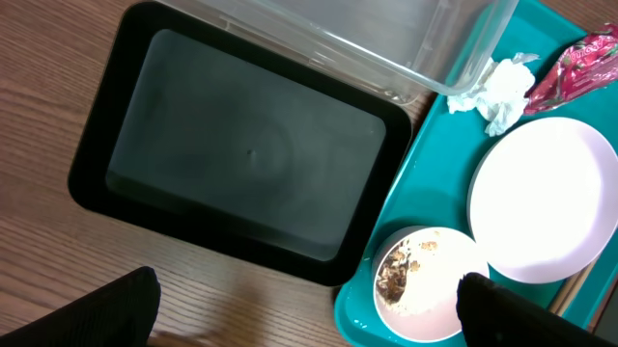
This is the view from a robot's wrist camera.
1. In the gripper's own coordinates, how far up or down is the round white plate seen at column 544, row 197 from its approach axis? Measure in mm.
down 108
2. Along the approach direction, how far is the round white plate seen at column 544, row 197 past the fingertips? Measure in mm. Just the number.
240
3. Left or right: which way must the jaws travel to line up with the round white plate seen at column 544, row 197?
right
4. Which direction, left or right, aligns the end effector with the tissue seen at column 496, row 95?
right
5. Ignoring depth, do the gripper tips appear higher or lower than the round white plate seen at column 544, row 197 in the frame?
lower
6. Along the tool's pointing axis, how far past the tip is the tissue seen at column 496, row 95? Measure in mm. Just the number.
246
